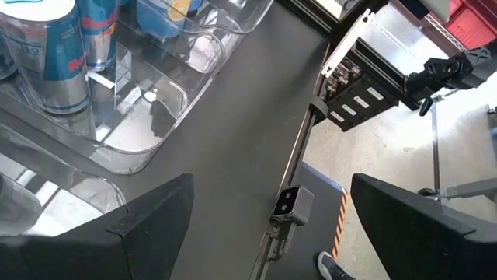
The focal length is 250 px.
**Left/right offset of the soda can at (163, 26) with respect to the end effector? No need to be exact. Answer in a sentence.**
The off-center distance of the soda can at (163, 26) from the gripper centerline is 5 inches left.

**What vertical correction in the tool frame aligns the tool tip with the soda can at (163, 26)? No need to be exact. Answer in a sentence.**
The tool-frame vertical offset from the gripper line to the soda can at (163, 26) comes out to 4 inches up.

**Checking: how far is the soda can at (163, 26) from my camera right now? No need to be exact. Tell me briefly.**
The soda can at (163, 26) sits 15 inches from the camera.

